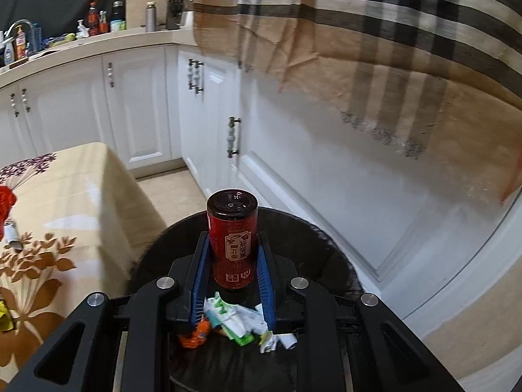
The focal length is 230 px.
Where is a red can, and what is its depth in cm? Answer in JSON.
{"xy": [232, 208], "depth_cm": 10.2}
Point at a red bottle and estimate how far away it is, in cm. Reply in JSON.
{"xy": [92, 15], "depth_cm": 98.8}
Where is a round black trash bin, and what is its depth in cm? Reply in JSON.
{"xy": [221, 370], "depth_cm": 22.5}
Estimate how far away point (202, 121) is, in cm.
81.7
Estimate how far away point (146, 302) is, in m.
0.066
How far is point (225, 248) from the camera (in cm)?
10.5
